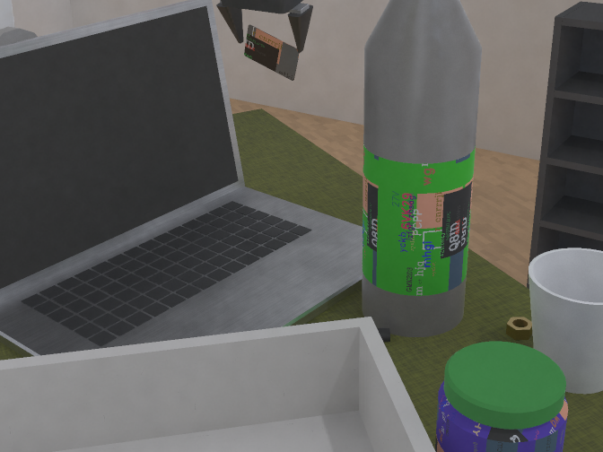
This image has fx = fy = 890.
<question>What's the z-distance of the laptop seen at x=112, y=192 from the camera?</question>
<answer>~860 mm</answer>
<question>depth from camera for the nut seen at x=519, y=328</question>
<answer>~727 mm</answer>
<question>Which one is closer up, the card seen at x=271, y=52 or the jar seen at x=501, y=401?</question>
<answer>The jar</answer>
